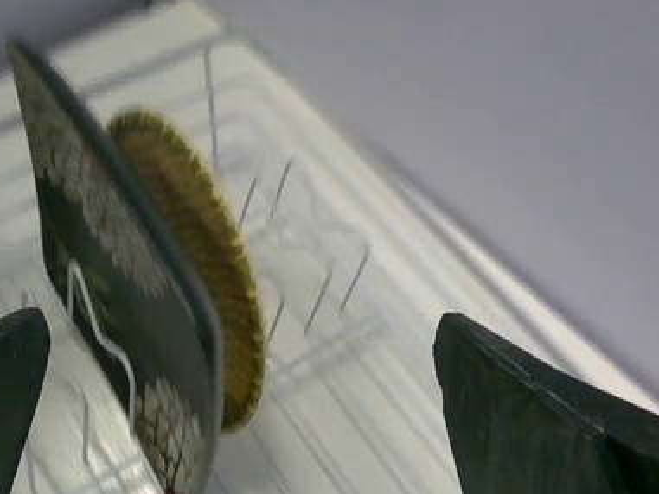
From where this photo was taken, how far away is the point at x=454, y=425?
Answer: Maybe 5.5 in.
From where this photo was taken, how far away is the point at x=346, y=50?
Answer: Maybe 20.2 in.
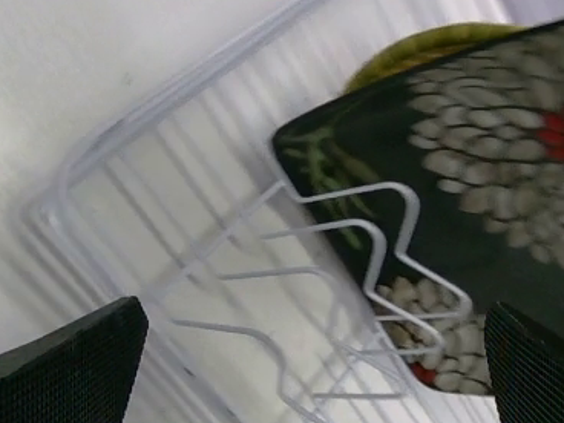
From where this photo was taken, how far away is the point at x=203, y=100?
Answer: Maybe 12.0 in.
From where this photo was taken, how far away is the point at x=299, y=121?
Answer: Maybe 11.2 in.
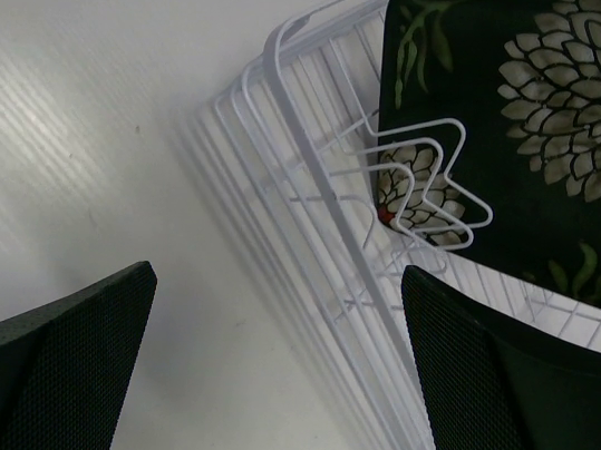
From where this photo was taken, how far away is the point at x=536, y=42?
Answer: Maybe 9.2 in.
From where this photo was taken, how far away is the point at x=486, y=251?
Answer: Maybe 12.5 in.
